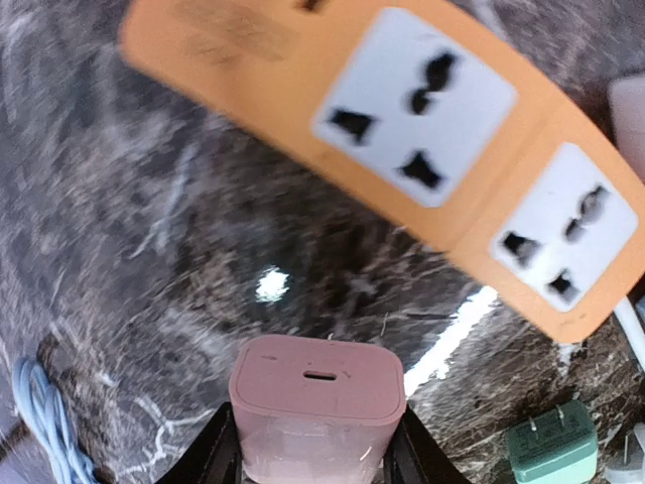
in the picture how much farther away the spot at (14, 296) is than the pink plug at (316, 409)
Use cm. -> The spot at (14, 296) is 10.5 cm farther back.
Tell me the distance from the viewpoint to the orange socket strip at (252, 59). Use cm. -> That's 7.0 cm.
Which is the more distant of the spot at (30, 293) and the spot at (535, 225)? -> Farther: the spot at (30, 293)
Next, the distance between the orange socket strip at (252, 59) and the pink plug at (316, 409). Use cm. -> About 8.0 cm, straight-line.
Distance between the spot at (14, 296) and the spot at (30, 293) please
Use cm. -> About 2.8 cm apart.
The spot at (195, 297) or the spot at (363, 22): which one is farther away from the camera? -> Farther: the spot at (195, 297)
How far does the spot at (332, 155) lie from the point of view of this shot? Use cm. -> 7.5 cm.
What's the camera's distance to the spot at (517, 126)? Use cm. -> I'd say 6.4 cm.
